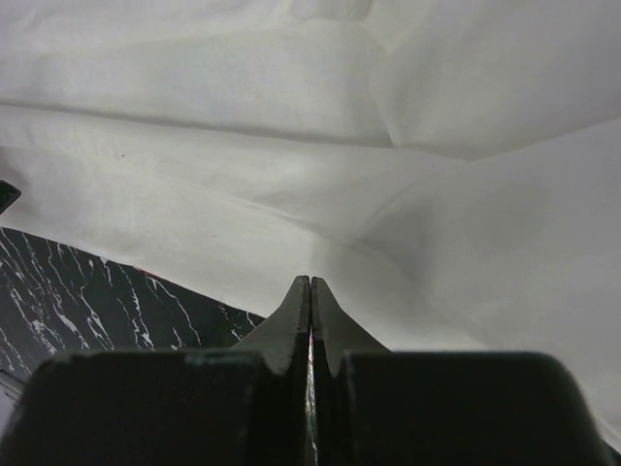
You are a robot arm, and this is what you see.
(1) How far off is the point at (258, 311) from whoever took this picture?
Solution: 20.5 centimeters
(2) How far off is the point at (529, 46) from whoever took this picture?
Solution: 9.7 centimeters
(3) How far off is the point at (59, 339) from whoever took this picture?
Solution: 39.8 centimeters
